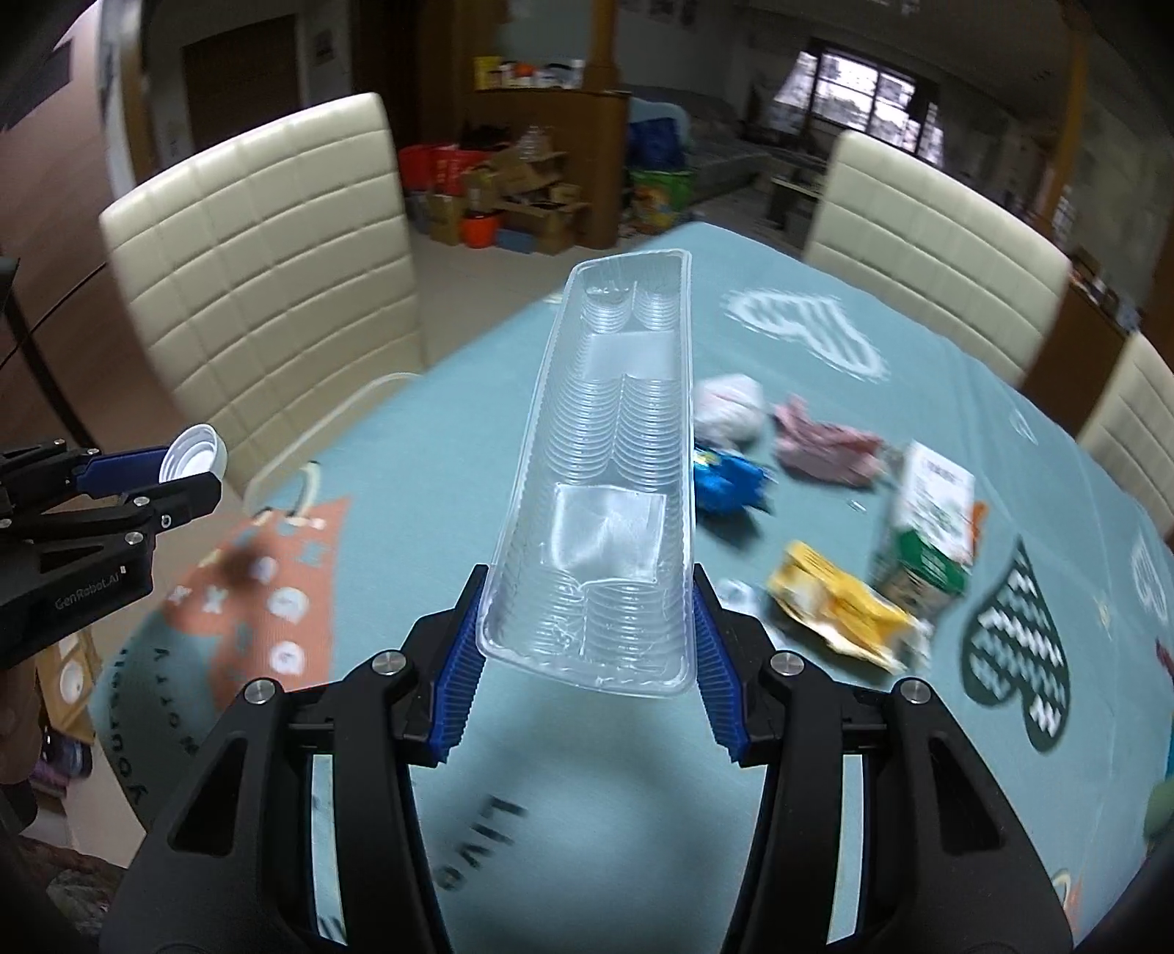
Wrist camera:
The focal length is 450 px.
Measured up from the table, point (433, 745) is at 121 mm.
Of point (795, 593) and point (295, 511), point (295, 511) is lower.
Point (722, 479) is 30 mm above the table.
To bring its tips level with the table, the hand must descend 73 mm.
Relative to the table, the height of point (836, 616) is 15 mm.
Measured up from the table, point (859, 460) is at 21 mm.
